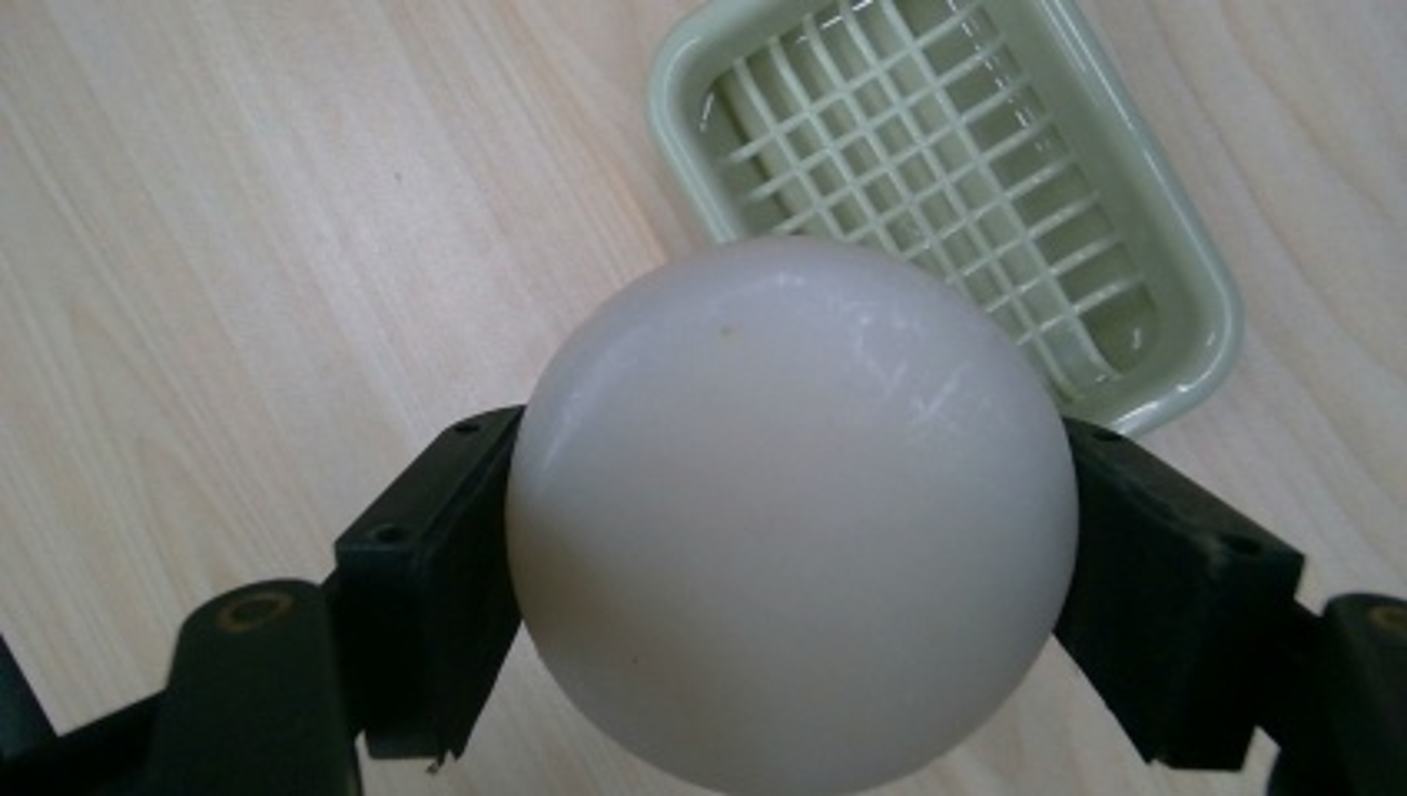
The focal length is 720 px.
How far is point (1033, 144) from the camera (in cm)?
15.2
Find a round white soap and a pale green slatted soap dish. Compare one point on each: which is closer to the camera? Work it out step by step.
Round white soap: at (794, 482), depth: about 7.2 cm
Pale green slatted soap dish: at (917, 127), depth: about 15.9 cm
Comparison: 7.2 < 15.9
Closer: round white soap
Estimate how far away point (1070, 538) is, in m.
0.080
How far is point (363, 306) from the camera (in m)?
0.191
